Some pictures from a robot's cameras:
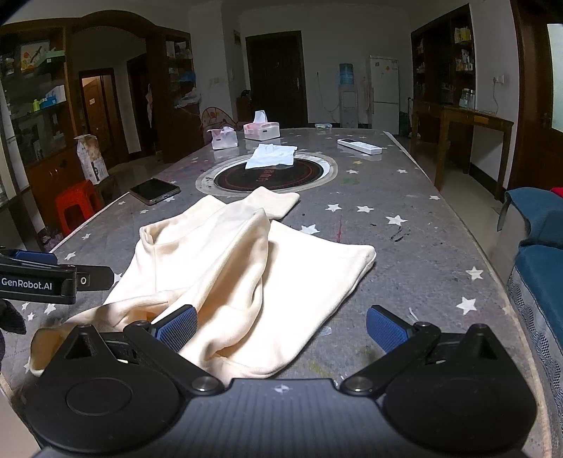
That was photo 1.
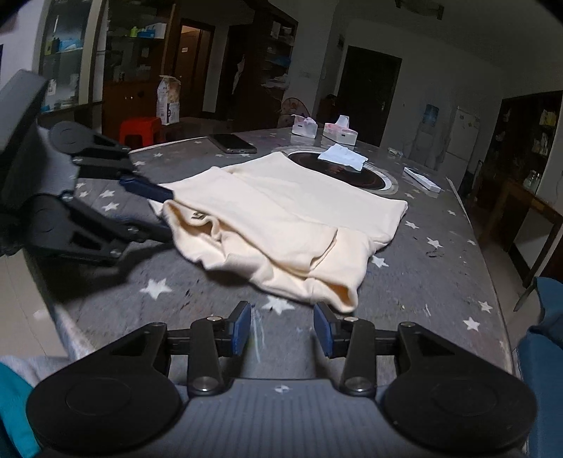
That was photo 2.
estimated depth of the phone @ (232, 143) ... 0.57 m
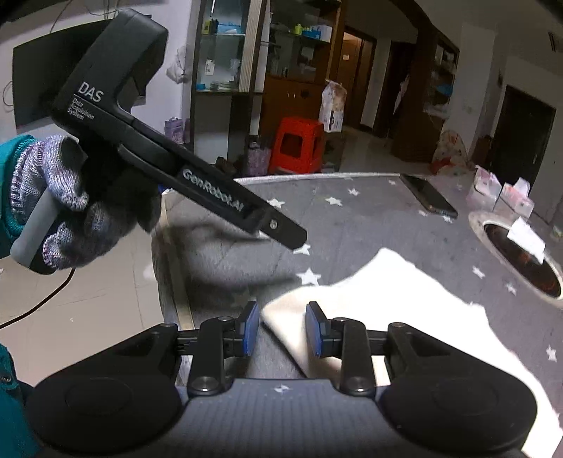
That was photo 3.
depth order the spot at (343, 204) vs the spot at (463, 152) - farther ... The spot at (463, 152)
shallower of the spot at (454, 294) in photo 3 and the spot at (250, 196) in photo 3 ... The spot at (250, 196) in photo 3
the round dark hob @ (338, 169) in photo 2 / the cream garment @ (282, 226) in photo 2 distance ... 0.37 m
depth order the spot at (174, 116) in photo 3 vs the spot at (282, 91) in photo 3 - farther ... The spot at (282, 91) in photo 3
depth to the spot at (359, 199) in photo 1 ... 0.40 m
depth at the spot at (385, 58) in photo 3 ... 3.70 m
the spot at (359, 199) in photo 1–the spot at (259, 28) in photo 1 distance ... 5.04 m
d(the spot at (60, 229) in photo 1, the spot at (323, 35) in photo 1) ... 4.78 m
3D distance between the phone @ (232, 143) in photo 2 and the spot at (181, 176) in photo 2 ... 0.23 m
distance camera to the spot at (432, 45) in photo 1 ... 2.63 m
